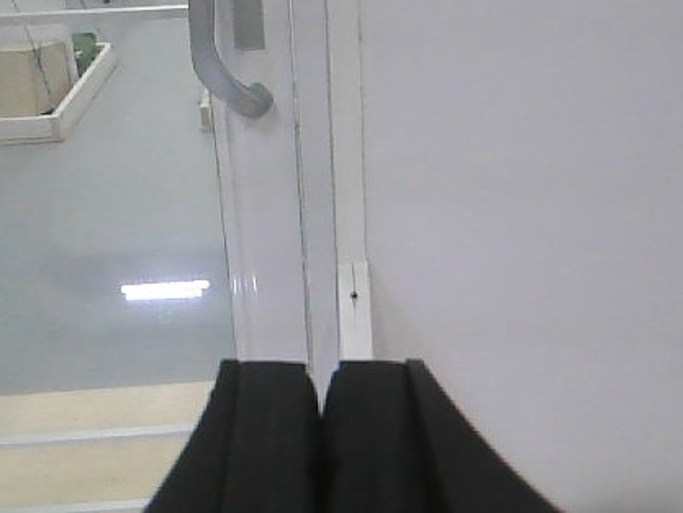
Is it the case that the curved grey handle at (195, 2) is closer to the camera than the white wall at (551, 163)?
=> yep
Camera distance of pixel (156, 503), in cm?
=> Around 8.4 centimetres.
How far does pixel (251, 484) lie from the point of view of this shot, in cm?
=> That's 8.5 centimetres.
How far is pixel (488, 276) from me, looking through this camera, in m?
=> It's roughly 0.840 metres from the lens.
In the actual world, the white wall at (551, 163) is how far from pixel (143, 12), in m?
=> Looks like 0.411 metres.
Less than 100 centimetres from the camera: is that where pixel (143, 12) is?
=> yep
